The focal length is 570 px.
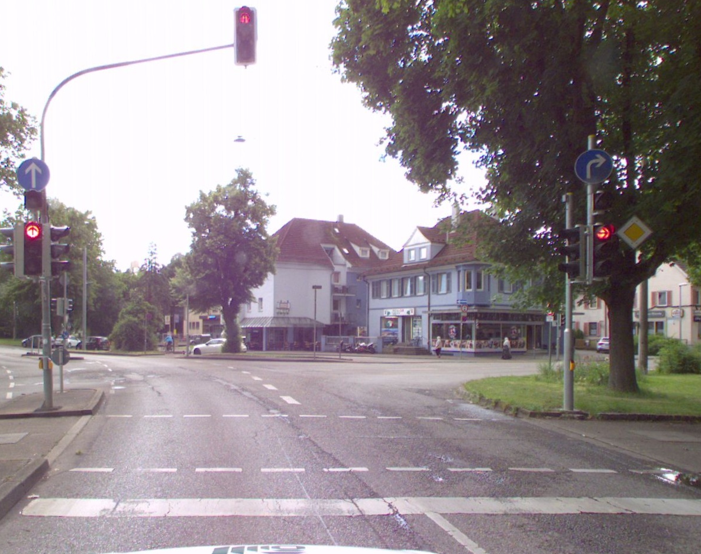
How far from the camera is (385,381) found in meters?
19.1

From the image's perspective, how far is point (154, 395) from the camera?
1278 cm

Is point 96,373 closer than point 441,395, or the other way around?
point 441,395

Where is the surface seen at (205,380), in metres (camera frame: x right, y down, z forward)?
(-4.61, 3.19, 17.35)

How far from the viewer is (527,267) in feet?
49.9

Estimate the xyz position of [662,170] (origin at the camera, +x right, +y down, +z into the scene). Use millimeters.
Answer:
(5670, -1910, 12195)

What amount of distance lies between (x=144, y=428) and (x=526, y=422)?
6596 mm

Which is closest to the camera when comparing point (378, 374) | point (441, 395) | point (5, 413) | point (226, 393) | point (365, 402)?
point (5, 413)

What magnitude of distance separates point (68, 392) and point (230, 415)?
509 centimetres

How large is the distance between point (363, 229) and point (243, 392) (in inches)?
2186

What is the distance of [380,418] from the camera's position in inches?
399

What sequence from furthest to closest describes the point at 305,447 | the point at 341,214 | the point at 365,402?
the point at 341,214 > the point at 365,402 > the point at 305,447

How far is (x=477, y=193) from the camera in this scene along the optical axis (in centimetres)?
1765

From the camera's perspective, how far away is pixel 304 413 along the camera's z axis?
10.4 m

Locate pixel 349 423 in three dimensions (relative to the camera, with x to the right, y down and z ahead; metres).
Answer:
(-0.06, 2.38, 9.40)

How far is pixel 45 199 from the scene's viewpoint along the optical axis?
10.0 meters

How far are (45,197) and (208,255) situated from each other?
25497mm

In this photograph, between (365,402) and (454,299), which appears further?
(454,299)

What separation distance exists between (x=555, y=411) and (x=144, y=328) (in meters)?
35.8

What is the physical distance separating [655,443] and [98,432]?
26.0 feet

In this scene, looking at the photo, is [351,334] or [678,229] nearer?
[678,229]

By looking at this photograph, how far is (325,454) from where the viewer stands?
694cm

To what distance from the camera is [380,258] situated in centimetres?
6514
